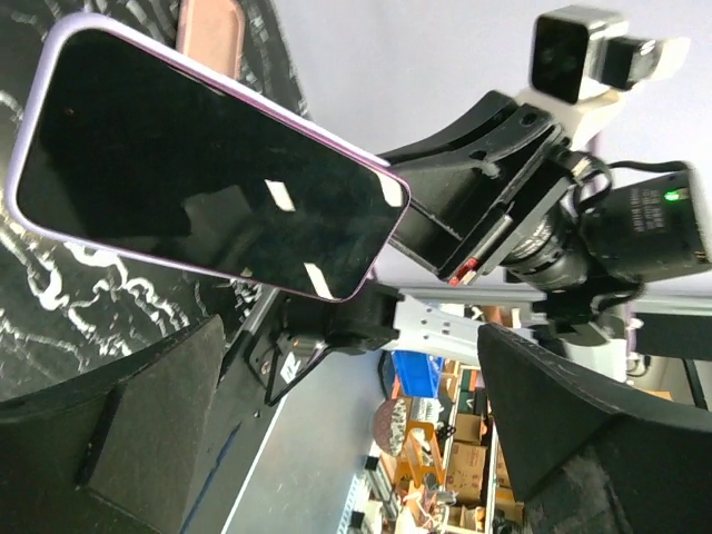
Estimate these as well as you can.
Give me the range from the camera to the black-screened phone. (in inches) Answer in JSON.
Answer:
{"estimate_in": 6.1}
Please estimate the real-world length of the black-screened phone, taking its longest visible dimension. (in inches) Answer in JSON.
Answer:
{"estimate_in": 5.7}
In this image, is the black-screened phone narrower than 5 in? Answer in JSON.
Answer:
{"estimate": true}
